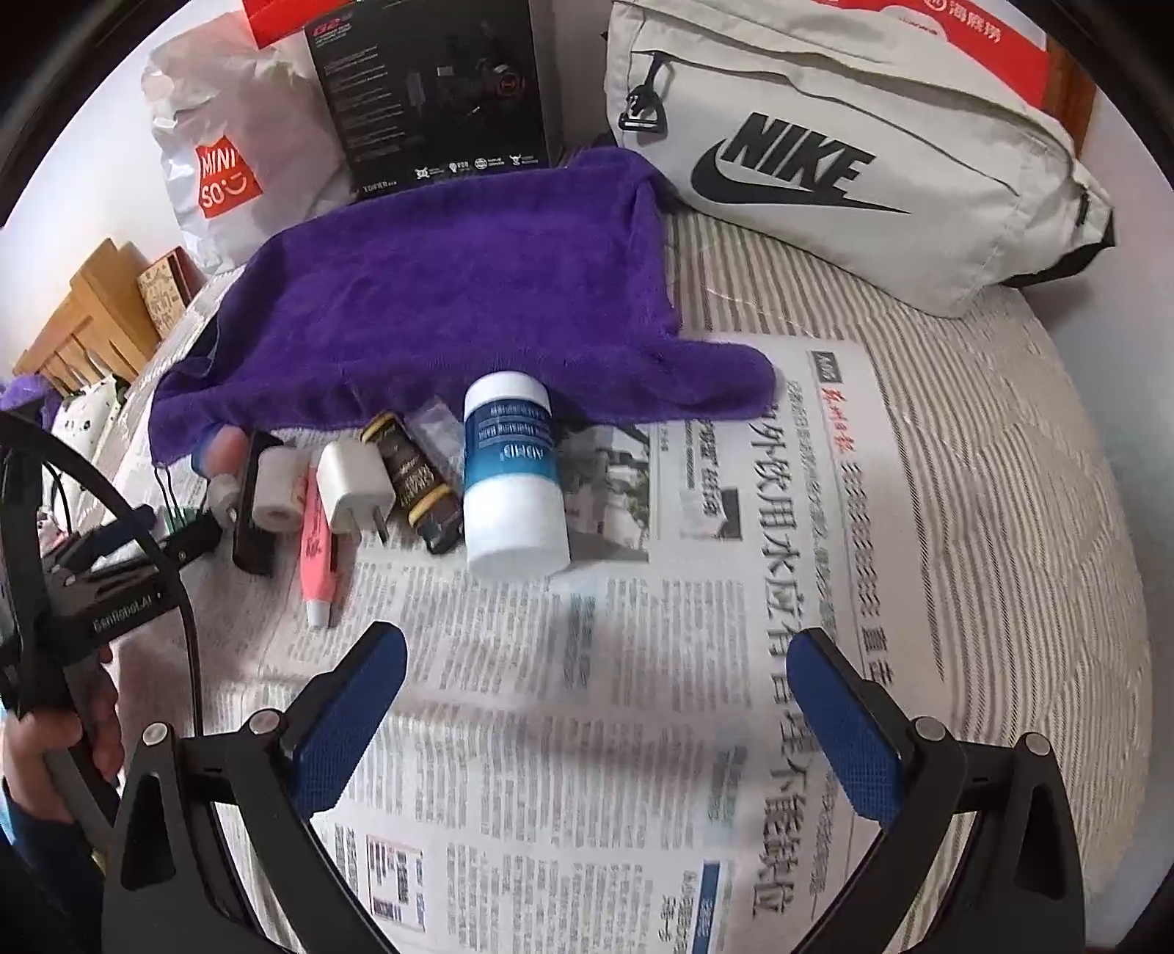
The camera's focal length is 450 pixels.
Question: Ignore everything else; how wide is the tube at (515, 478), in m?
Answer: The tube at (515, 478): about 0.034 m.

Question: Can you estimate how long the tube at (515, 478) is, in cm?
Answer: Looks like 8.1 cm.

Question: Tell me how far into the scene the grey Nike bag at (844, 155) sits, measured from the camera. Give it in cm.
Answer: It's 18.1 cm away.

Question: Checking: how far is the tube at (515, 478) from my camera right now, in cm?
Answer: Maybe 15.0 cm.

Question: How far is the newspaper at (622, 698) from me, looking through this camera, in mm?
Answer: Looks like 141 mm.

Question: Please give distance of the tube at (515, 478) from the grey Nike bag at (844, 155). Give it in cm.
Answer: They're about 26.8 cm apart.

